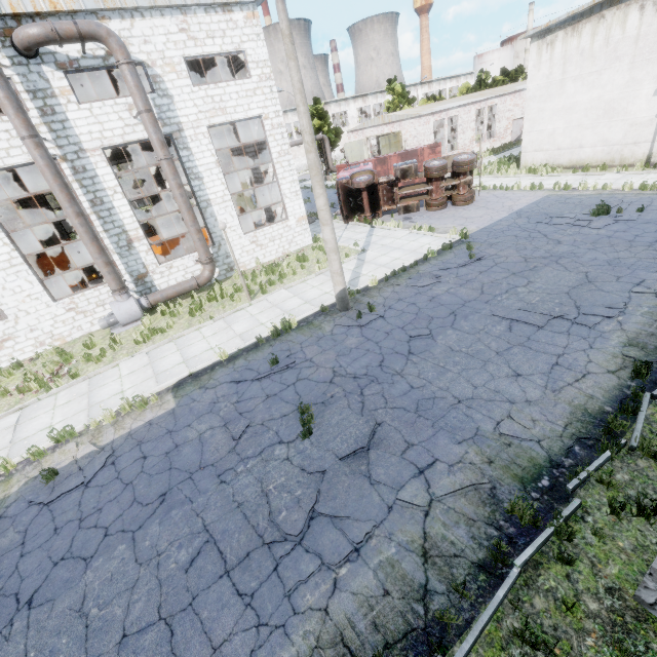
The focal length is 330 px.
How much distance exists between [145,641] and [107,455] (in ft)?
15.0

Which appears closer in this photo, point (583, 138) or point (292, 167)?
point (292, 167)

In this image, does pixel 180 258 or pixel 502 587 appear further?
pixel 180 258

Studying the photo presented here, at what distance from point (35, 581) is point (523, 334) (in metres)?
11.6

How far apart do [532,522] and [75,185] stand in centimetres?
1799

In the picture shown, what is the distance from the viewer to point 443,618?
4.20m

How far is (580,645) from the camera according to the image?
3820 millimetres

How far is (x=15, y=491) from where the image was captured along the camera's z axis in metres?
7.75

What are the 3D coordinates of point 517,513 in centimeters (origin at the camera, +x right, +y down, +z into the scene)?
(293, 287, 509)

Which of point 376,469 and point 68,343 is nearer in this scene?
point 376,469

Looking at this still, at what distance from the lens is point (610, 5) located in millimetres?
17656

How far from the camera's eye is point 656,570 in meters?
3.61

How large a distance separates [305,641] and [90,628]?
3.40 metres

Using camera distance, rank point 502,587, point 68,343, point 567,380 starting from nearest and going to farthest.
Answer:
1. point 502,587
2. point 567,380
3. point 68,343

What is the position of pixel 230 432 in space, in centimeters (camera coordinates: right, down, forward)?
(-236, 251, 791)

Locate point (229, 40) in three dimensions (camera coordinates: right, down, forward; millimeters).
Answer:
(-4384, -12744, 14539)

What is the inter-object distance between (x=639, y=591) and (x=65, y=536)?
9288mm

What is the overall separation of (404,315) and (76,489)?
974 centimetres

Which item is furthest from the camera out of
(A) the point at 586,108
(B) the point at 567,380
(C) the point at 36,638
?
(A) the point at 586,108

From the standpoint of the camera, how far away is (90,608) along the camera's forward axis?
525 cm

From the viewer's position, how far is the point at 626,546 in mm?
4500

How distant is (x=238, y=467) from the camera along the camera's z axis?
22.9 ft

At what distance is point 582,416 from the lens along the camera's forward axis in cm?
627
